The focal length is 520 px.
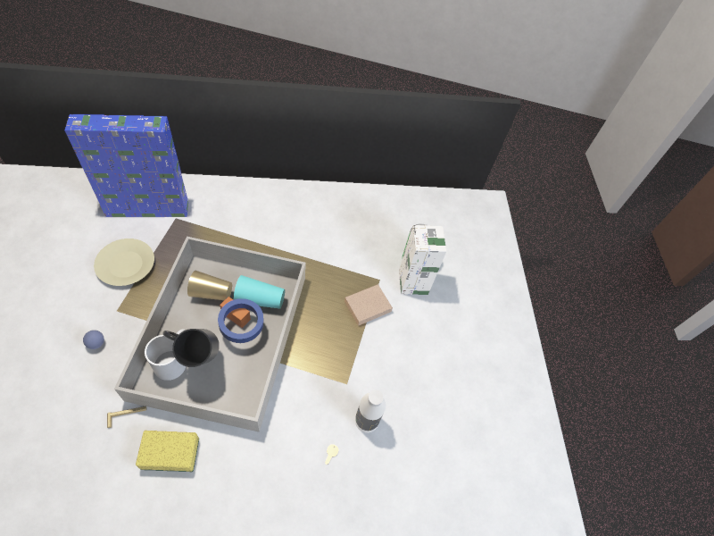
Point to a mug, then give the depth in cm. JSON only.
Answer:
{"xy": [163, 355], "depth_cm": 118.4}

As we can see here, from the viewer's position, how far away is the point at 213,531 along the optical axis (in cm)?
100.9

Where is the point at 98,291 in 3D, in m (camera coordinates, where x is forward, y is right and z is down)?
(1.262, -0.624, 0.057)

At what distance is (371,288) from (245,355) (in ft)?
1.143

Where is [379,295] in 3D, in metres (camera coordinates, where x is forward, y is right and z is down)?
(1.311, 0.057, 0.068)

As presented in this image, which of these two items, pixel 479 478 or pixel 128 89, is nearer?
pixel 479 478

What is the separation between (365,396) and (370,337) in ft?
0.739

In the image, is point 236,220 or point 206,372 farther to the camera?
point 236,220

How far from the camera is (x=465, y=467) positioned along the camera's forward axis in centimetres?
112.4

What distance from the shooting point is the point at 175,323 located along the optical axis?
4.044 feet

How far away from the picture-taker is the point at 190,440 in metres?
1.058

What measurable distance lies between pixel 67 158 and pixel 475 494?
153.3cm

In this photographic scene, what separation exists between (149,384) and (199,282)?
25.1 centimetres

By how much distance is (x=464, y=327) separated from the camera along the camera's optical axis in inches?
51.66

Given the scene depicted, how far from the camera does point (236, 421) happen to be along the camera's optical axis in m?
1.084

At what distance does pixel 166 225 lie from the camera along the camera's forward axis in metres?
1.388

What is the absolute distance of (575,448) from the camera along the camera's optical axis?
2.137 metres

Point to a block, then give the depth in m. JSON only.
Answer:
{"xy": [237, 314], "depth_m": 1.215}

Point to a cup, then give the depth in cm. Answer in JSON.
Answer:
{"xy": [259, 292], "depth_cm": 123.2}

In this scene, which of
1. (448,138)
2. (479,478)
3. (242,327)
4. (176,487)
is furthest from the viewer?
(448,138)
